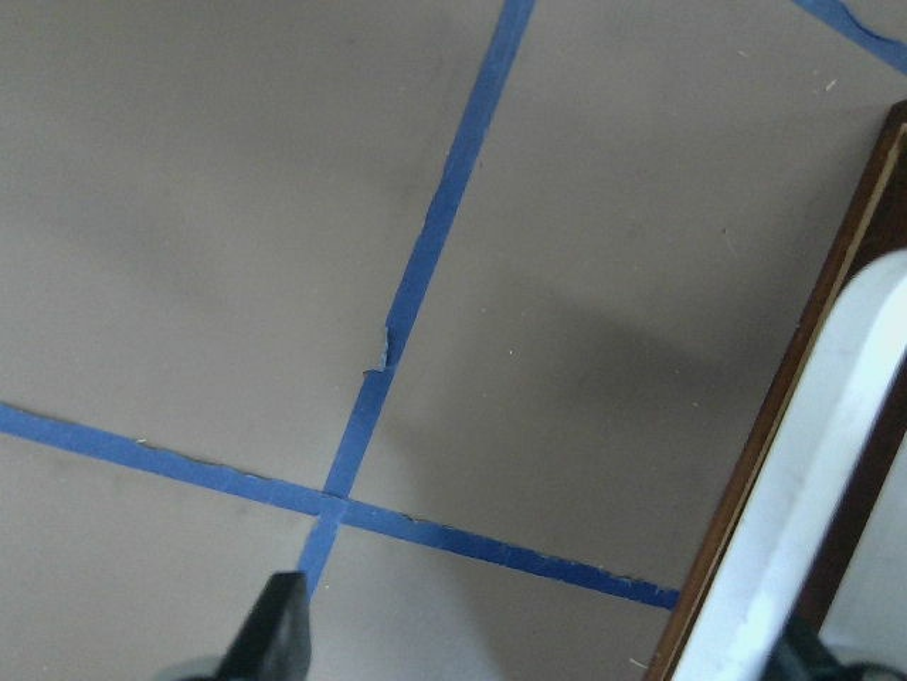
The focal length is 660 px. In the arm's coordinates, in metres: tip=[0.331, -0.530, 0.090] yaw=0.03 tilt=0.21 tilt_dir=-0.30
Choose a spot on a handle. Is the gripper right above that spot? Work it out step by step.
Handle: pixel (838, 468)
Spot straight below the gripper: (441, 457)
Offset right in the picture ~ 0.062 m
Offset up in the picture ~ 0.035 m
Picture right, in the arm's axes = (cos(yaw), sin(yaw)) = (cos(0.03), sin(0.03)) = (1.000, 0.030)
Picture up, in the arm's axes = (-sin(yaw), cos(yaw)) = (-0.030, 1.000)
Move = offset right * picture right + offset up * picture up = 0.062 * (1.000, 0.030) + 0.035 * (-0.030, 1.000) = (0.061, 0.037) m
New position = tip + move = (0.331, -0.530) + (0.061, 0.037) = (0.392, -0.493) m
Distance to move = sqrt(0.061**2 + 0.037**2) = 0.071 m
Lined up (within 0.02 m)? 0.071 >= 0.02, so no
